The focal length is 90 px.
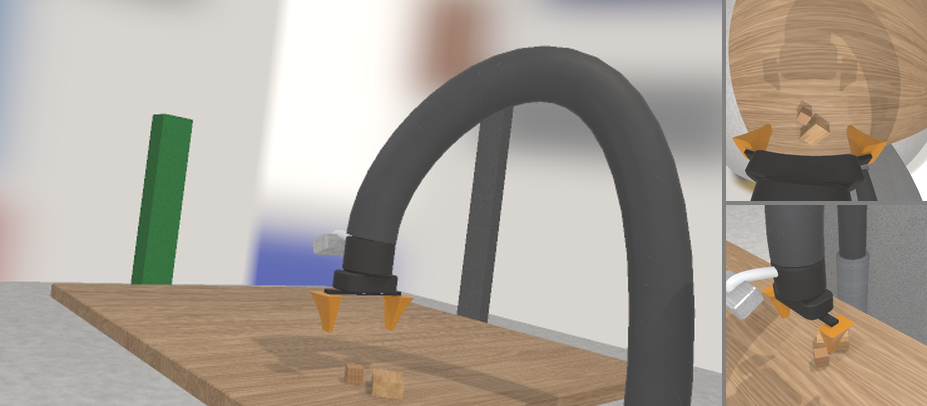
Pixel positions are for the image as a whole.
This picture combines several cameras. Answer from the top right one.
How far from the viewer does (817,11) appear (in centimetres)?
11.3

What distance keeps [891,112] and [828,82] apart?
0.193 m

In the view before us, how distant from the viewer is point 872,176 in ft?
1.395

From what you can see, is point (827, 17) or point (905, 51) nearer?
point (827, 17)

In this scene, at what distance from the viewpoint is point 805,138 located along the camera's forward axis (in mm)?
191

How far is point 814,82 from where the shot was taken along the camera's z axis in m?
0.166

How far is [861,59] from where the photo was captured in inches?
6.18

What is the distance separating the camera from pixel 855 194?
0.324 meters

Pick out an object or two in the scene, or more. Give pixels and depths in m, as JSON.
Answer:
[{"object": "block", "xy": [804, 116], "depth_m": 0.166}]

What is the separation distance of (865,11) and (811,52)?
144mm

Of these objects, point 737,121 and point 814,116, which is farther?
point 737,121

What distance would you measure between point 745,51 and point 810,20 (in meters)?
0.144

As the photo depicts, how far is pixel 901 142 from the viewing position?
1.390m

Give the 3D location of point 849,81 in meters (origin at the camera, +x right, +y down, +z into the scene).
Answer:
(0.044, -0.036, 0.171)

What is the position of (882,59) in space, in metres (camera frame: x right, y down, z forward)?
(0.119, -0.084, 0.158)

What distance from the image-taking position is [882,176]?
404 millimetres

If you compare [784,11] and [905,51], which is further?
[905,51]

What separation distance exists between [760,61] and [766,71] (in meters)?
0.024
